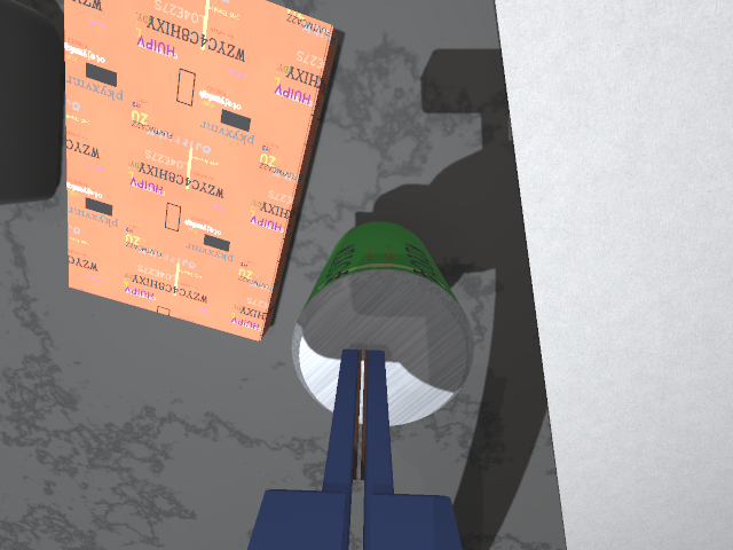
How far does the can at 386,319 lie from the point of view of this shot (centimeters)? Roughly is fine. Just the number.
11

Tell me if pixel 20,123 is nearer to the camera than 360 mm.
Yes.

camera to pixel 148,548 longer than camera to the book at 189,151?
Yes.

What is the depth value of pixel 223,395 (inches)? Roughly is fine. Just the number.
11

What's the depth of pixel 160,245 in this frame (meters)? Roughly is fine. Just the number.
0.20

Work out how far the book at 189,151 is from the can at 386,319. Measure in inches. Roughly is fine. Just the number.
6

